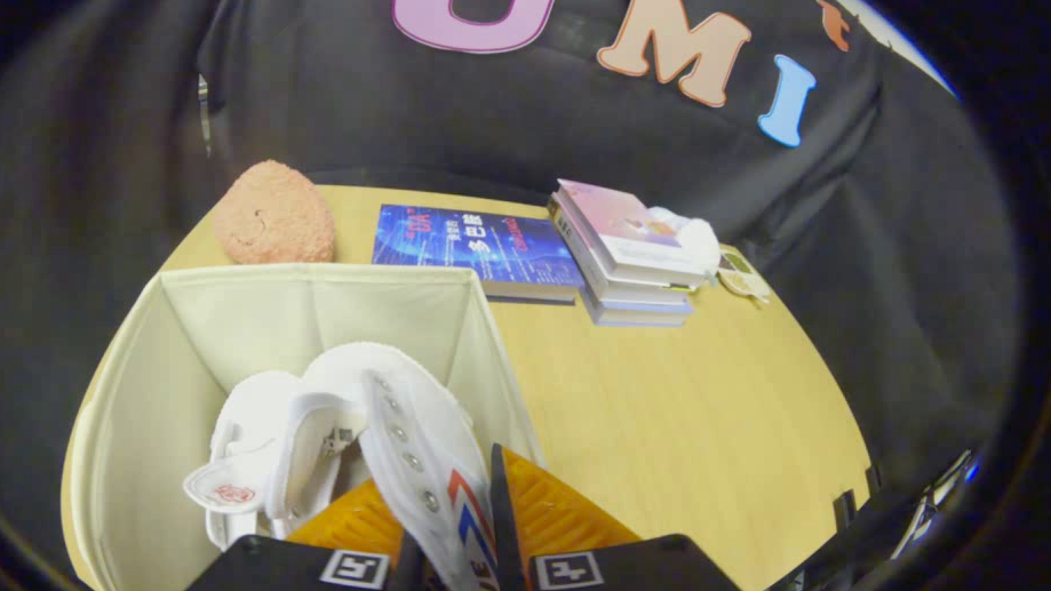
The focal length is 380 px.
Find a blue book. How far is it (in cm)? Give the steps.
Position in the image: (509, 247)
Endpoints: (375, 241), (577, 265)
Apparent size = sqrt((577 - 375)^2 + (265 - 241)^2) = 203 px
Actual size: about 26.0 cm
Distance = focal length * actual size / apparent size = 380 * 26.0 / 203 = 48.7 cm
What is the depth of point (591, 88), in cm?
57.4
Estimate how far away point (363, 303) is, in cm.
21.3
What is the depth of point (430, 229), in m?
0.472
